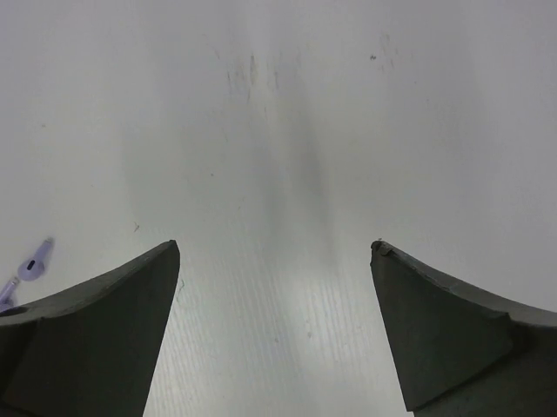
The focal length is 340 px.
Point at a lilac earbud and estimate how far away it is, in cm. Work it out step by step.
Position in the image: (31, 268)
Endpoints: (22, 279), (51, 249)
Size in pixels = √((51 − 22)² + (279 − 249)²) = 42 px
Real size ≈ 3.1 cm
Distance from the camera = focal length × real size ÷ size in pixels = 340 × 3.1 ÷ 42 = 25.1 cm
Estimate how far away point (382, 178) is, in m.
0.262
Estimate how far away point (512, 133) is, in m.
0.263
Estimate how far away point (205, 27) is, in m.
0.261
